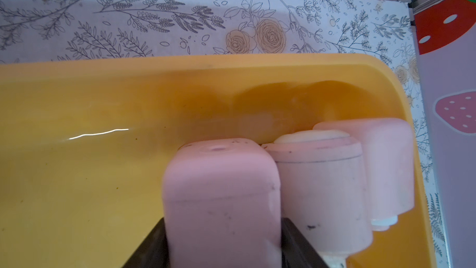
1. Straight-line distance, gripper fingertips to the pink pencil sharpener at pixel (223, 193)?
a: 3.7 cm
b: 1.1 cm
c: 2.4 cm
d: 1.6 cm
a
